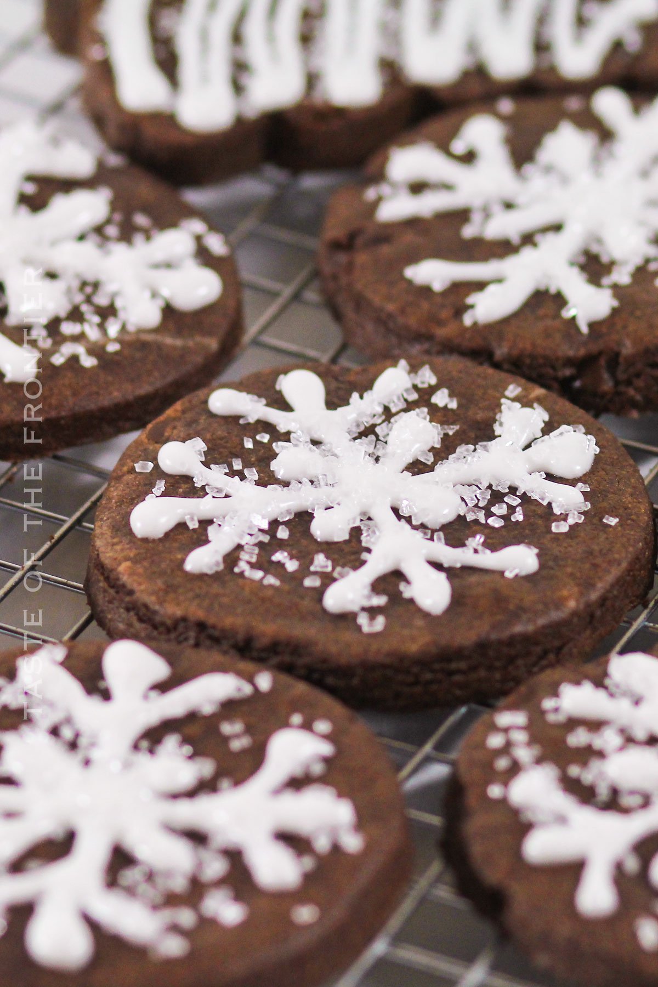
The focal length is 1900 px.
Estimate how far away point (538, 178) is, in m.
0.26
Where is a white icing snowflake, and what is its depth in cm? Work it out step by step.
Location: (367, 486)
Edges: (134, 509), (592, 462)
Size in the image = √((592 - 134)² + (509 - 462)²) = 460 px
Real size ≈ 5.2 cm
Distance = focal length · real size / size in the image = 1900 · 5.2 / 460 = 21.5 cm
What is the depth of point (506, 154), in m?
0.26
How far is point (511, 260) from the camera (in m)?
0.24
